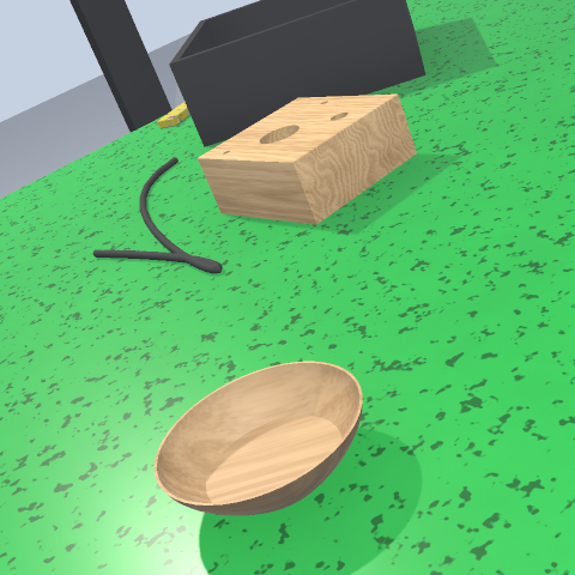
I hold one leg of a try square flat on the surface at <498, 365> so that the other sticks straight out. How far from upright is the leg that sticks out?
0°

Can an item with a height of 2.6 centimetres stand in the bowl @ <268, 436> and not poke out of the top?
No

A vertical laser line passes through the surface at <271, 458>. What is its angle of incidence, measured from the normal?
0°

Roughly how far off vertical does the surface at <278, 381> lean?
32°

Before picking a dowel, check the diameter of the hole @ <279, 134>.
2.7 centimetres

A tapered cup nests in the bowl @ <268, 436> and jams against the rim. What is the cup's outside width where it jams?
7.9 centimetres

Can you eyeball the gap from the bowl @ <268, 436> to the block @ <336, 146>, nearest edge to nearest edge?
18.8 centimetres

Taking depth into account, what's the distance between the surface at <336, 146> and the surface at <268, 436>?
23.9 centimetres

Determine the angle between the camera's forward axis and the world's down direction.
66°

